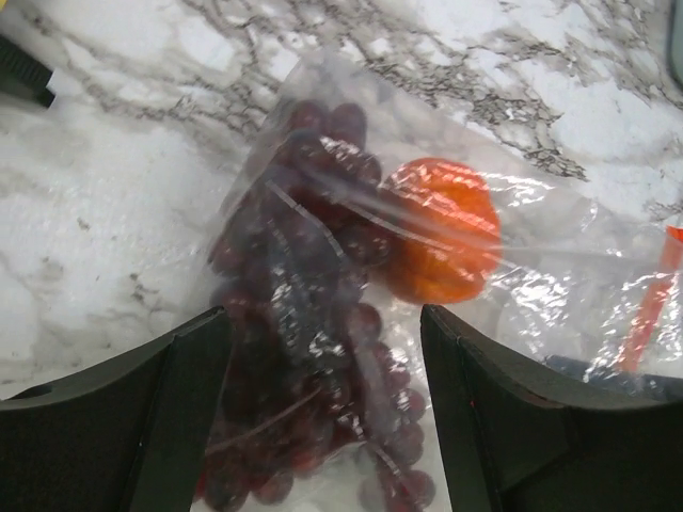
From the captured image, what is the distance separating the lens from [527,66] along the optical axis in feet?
1.053

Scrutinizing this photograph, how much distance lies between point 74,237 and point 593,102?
390 mm

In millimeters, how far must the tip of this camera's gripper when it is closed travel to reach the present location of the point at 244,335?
45

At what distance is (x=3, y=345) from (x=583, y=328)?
36.0cm

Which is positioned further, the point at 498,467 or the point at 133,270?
the point at 133,270

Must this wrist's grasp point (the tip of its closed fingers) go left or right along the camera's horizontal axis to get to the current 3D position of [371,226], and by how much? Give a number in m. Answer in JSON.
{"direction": "right", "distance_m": 0.019}

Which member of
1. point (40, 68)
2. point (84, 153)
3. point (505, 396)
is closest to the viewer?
point (505, 396)

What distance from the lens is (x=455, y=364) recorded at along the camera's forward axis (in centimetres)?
10.6

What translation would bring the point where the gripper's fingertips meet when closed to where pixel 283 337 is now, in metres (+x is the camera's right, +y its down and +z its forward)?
(-0.019, 0.013, 0.027)

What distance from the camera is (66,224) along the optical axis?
19.4cm

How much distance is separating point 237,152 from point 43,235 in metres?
0.100

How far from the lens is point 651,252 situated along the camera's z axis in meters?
0.361

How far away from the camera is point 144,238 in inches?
8.14

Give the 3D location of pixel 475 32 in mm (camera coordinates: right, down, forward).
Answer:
(95, -167, 303)

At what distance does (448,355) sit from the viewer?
0.372 ft

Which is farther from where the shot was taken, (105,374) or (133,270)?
(133,270)

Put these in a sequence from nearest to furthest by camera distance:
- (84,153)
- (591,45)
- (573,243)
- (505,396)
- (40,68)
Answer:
(505,396)
(40,68)
(84,153)
(573,243)
(591,45)

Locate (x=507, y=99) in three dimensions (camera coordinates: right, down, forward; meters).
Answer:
(0.121, -0.121, 0.310)

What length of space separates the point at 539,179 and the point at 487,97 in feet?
0.242

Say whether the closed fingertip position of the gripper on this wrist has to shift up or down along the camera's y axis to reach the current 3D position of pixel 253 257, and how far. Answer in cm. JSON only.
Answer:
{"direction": "up", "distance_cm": 2.0}

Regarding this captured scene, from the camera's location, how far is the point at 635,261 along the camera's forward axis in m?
0.350

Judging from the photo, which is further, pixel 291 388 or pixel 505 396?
pixel 291 388

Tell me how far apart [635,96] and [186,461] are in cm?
45.0

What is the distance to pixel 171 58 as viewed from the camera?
0.713 ft

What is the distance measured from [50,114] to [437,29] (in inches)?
9.52

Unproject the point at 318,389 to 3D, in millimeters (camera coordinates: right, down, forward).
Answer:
(-12, 55, 180)

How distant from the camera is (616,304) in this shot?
0.334m
